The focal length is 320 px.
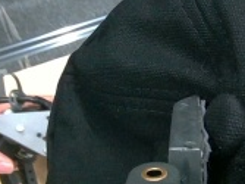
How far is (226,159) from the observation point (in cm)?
8.6

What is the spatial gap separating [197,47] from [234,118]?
0.105ft

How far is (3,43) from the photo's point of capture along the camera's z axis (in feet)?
4.793

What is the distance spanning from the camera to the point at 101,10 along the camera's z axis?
60.84 inches

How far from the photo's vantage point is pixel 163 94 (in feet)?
0.391

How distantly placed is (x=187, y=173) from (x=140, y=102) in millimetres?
55

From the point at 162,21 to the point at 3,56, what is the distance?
4.541ft

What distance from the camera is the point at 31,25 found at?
4.966ft

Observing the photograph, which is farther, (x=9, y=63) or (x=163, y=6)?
(x=9, y=63)

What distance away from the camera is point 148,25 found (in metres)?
0.125

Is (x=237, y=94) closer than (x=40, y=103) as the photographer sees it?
Yes

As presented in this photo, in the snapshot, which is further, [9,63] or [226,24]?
[9,63]

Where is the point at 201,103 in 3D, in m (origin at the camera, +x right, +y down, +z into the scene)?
(0.026, 0.004, 0.103)

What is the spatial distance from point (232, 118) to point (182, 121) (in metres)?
0.014

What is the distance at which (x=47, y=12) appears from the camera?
155.3 cm

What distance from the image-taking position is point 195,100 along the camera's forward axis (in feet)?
0.338

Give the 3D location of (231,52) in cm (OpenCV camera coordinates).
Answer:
(3.3, -1.2, 9.5)
